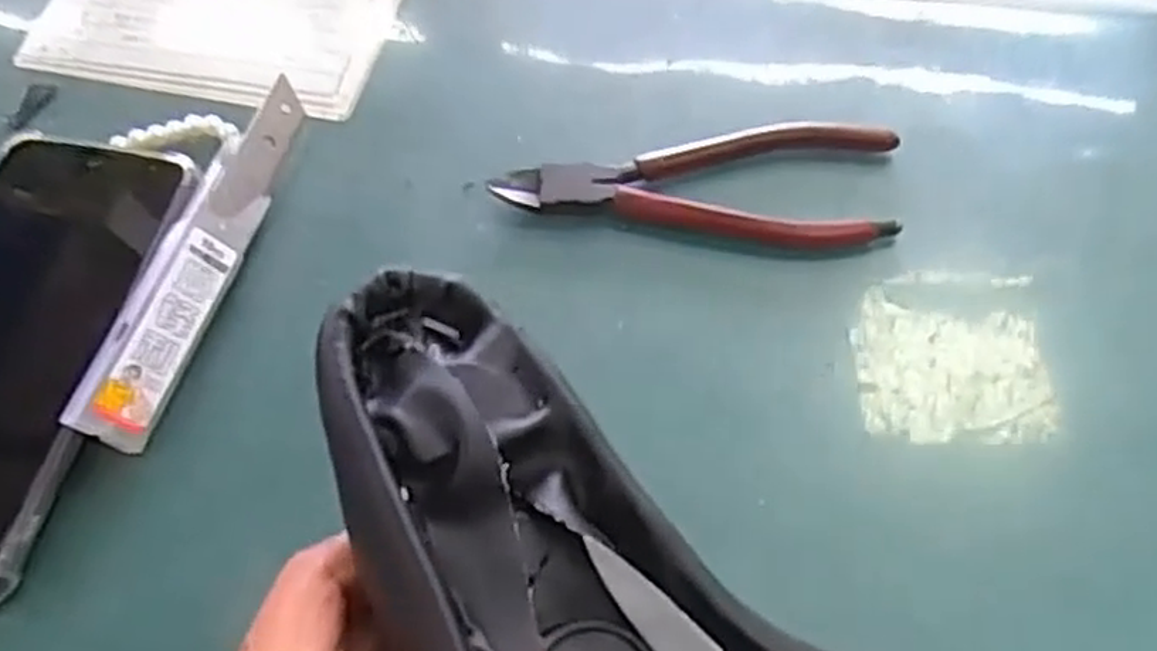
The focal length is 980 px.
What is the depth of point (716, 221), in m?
0.376
